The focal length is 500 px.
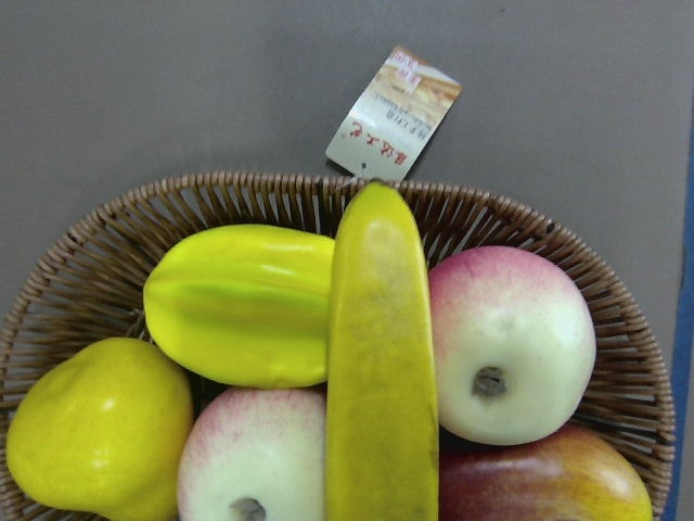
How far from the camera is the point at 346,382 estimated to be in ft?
0.545

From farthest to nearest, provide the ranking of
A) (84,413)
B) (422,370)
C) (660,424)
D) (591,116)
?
(591,116)
(660,424)
(84,413)
(422,370)

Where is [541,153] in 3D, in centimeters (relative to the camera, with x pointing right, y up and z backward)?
(10.3, 5.6, -26.8)

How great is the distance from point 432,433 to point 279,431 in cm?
6.3

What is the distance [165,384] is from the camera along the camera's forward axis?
8.43 inches

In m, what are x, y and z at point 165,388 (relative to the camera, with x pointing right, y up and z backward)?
(-0.078, -0.055, -0.213)

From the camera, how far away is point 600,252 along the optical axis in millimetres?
268

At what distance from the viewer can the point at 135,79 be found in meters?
0.274

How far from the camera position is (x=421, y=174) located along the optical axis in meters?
0.269

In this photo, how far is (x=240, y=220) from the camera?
0.243 m

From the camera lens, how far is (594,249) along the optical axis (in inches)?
10.54

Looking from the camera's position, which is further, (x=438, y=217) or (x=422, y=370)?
(x=438, y=217)

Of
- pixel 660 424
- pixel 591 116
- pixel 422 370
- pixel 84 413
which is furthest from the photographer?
pixel 591 116

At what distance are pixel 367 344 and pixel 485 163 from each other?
0.476ft

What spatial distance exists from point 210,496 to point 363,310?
0.093 m

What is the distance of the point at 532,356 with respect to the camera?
0.185 meters

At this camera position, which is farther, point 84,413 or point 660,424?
point 660,424

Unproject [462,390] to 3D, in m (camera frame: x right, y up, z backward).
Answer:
(0.043, -0.050, -0.190)

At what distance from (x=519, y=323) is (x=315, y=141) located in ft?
0.483

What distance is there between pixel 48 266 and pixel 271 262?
106mm

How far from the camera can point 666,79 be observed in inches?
10.49

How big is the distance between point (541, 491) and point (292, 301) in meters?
0.126

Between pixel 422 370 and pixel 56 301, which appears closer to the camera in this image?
pixel 422 370
